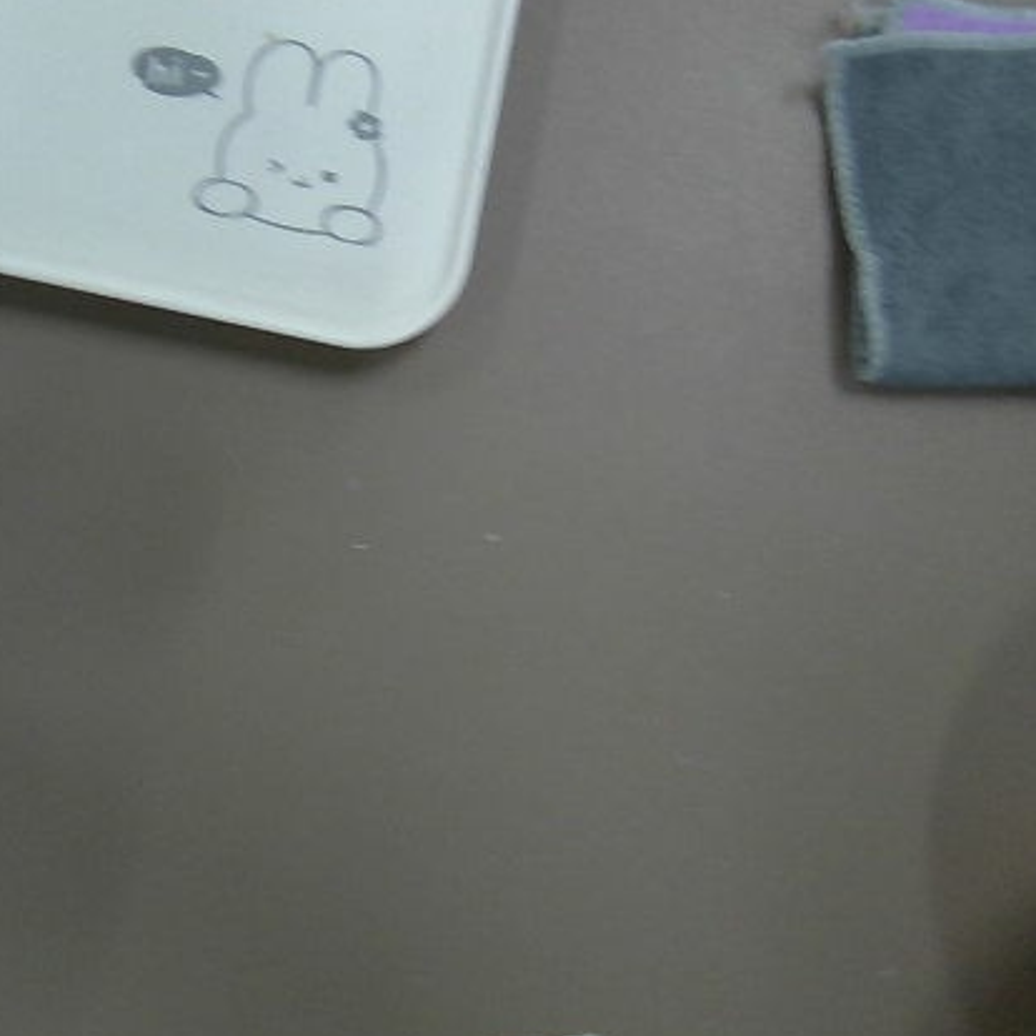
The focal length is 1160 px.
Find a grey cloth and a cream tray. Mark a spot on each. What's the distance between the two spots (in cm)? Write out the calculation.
Grey cloth: at (1019, 203), depth ≈ 37.2 cm
Cream tray: at (31, 63), depth ≈ 37.3 cm
Difference across the image ≈ 32.1 cm
Depth difference = 37.3 - 37.2 = 0.1 cm
Straight-line distance = √(difference across the image² + depth difference²) = √(32.1² + 0.1²) = 32.1 cm
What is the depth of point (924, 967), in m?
0.35
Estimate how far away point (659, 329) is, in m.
0.37
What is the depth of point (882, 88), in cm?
37.5
